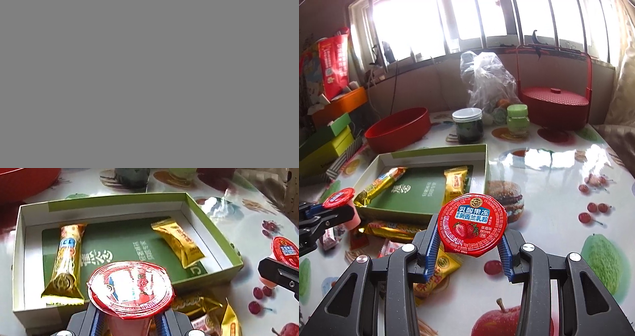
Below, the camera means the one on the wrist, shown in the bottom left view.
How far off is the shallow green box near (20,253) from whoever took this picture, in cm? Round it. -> 21
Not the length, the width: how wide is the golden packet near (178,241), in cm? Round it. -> 3
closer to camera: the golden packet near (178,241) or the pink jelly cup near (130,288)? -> pink jelly cup
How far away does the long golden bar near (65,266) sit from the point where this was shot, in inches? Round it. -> 7
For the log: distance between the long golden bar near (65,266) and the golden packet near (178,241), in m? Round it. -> 0.14
